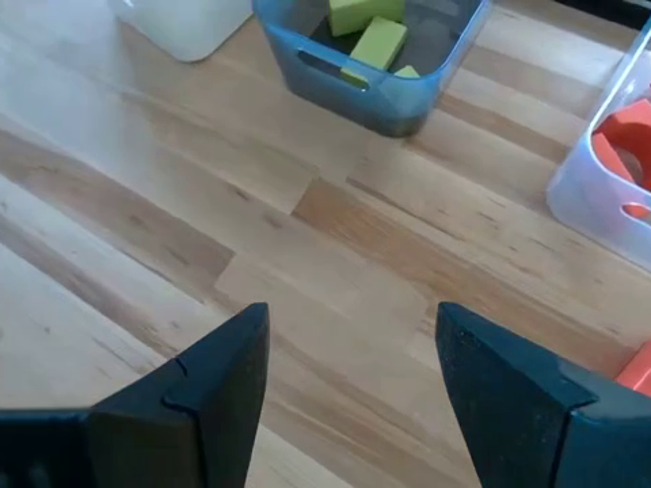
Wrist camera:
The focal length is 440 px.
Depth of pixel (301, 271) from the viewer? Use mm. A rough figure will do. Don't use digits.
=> Three hundred nine millimetres.
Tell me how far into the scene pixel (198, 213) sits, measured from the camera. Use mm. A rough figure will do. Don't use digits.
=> Three hundred twenty-eight millimetres.
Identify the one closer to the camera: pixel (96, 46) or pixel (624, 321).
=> Pixel (624, 321).
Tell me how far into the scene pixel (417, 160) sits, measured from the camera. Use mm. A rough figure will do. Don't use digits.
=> Three hundred thirty-one millimetres.
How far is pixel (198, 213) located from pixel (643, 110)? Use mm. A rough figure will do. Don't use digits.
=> Three hundred sixteen millimetres.
